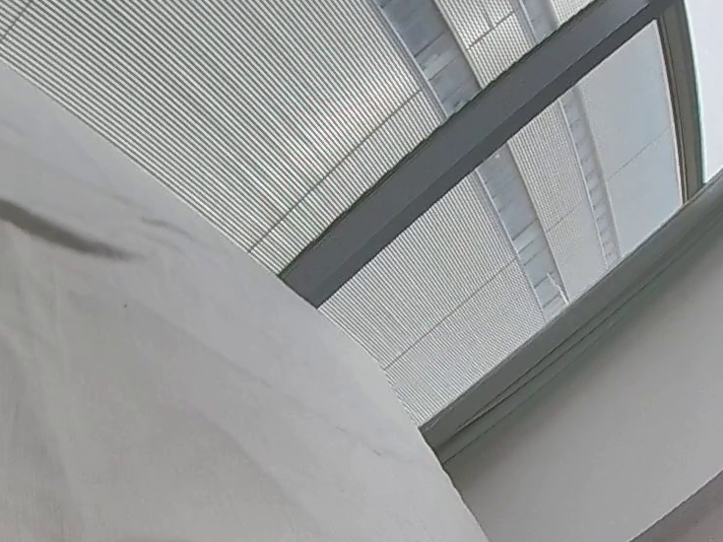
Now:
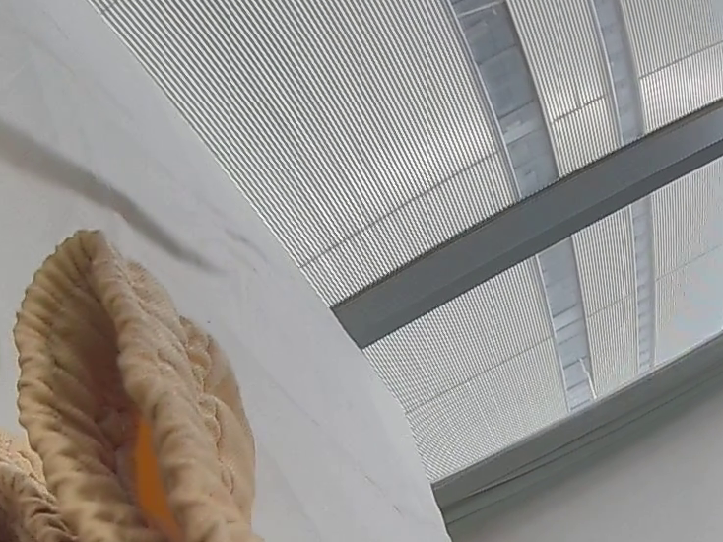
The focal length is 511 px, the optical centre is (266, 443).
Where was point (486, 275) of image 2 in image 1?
[423, 206]
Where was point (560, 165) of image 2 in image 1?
[482, 84]
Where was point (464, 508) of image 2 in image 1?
[458, 442]
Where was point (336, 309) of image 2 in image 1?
[283, 274]
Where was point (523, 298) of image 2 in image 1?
[477, 225]
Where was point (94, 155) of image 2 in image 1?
out of view
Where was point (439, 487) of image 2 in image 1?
[428, 428]
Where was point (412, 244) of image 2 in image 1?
[343, 193]
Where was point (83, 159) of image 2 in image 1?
out of view
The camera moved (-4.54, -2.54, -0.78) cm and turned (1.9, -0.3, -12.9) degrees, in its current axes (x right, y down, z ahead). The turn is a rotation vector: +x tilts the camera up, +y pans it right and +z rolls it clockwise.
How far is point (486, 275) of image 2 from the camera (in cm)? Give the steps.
Match in image 1: (423, 206)
Lens distortion: too large to triangulate
Depth by eye ≈ 137.2 cm
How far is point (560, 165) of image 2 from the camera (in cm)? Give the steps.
Match in image 1: (482, 84)
Lens distortion: too large to triangulate
Depth by eye ≈ 126.0 cm
